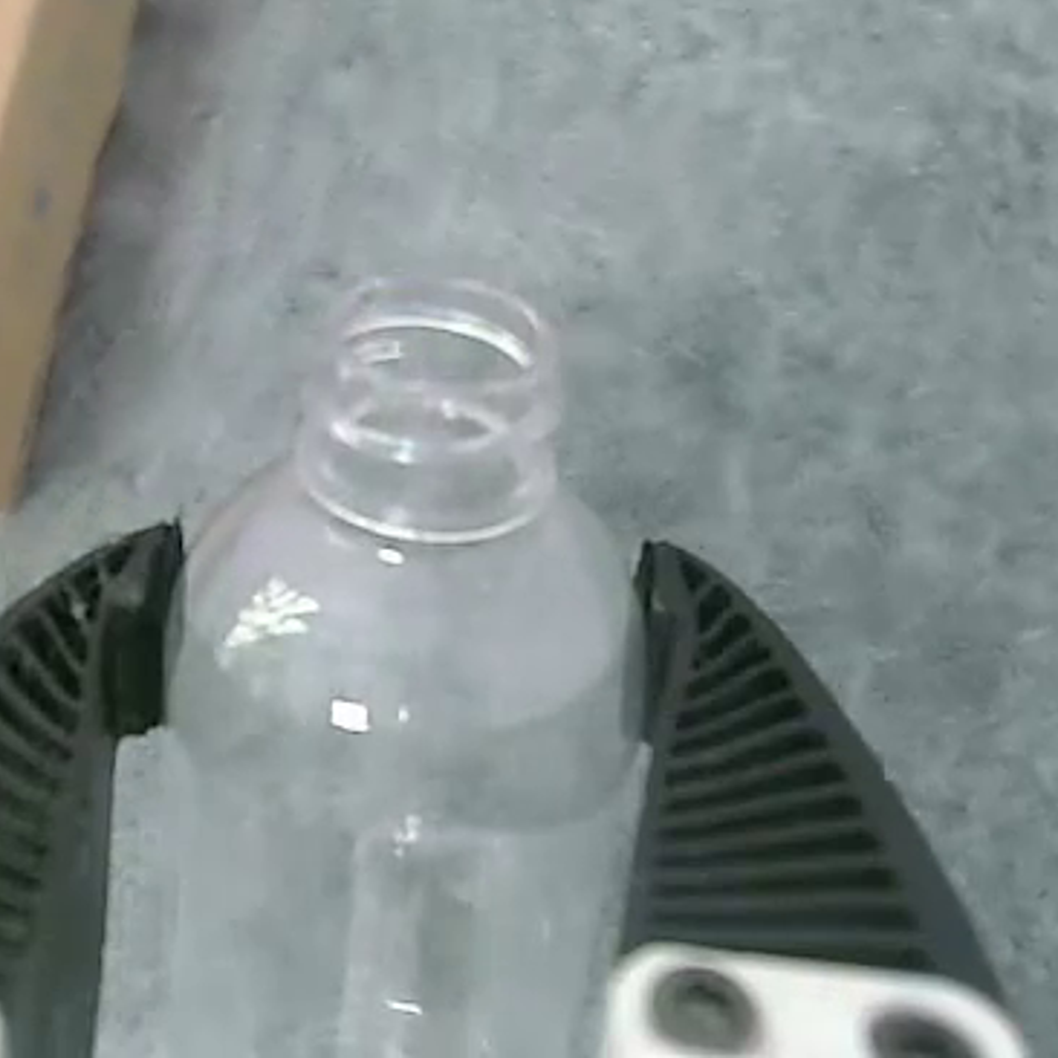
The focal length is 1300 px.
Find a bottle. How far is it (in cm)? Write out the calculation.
Location: (409, 666)
Edges: (171, 669), (640, 669)
Size in pixels = 640 - 171 = 469 px
Physical size ≈ 4.5 cm
Distance from the camera = focal length * physical size / size in pixels = 1300 * 4.5 / 469 = 12.5 cm
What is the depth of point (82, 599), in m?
0.121
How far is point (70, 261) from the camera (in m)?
0.234
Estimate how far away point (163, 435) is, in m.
0.233
